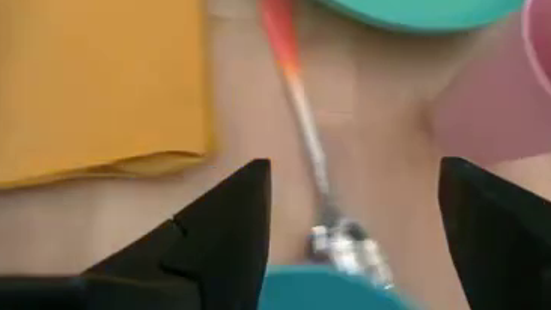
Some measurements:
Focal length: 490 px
Q: What lateral direction in this image must the napkin near (95, 107) travel to become aligned with the gripper?
A: right
B: left
A: A
Q: With the gripper camera fixed, should the pink cup be shifted right or left to centre it horizontally?
A: right
B: left
A: B
